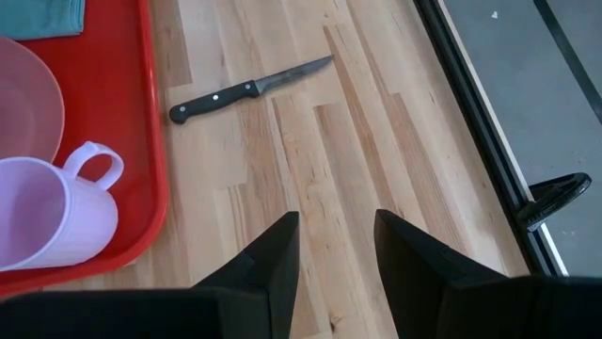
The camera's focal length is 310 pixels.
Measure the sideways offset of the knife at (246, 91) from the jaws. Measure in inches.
Left: 3.2 inches.

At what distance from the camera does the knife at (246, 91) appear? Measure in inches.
14.2 inches.

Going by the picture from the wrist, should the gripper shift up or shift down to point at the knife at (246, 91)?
Up.

